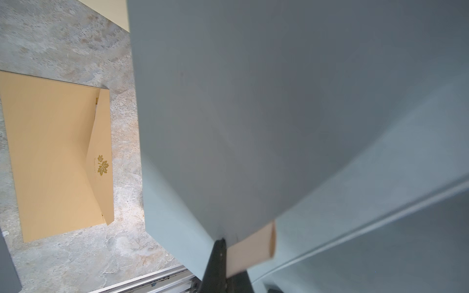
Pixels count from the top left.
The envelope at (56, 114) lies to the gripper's left.
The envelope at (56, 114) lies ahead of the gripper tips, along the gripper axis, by 16.7 cm.
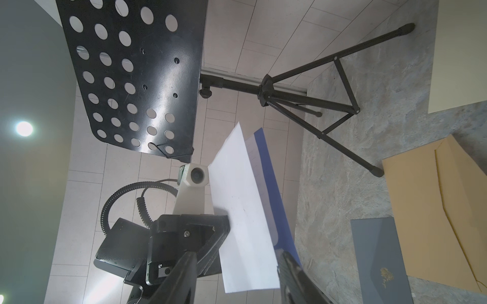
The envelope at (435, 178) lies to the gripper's right.
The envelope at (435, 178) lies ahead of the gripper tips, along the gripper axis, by 19.9 cm.
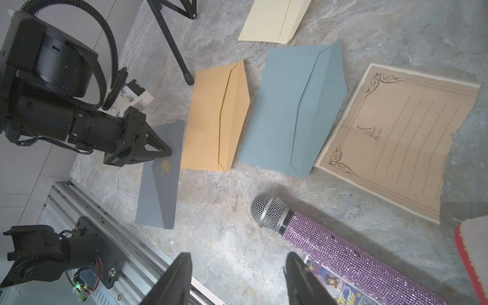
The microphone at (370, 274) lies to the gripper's right.
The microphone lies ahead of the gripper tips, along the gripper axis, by 5.6 cm.
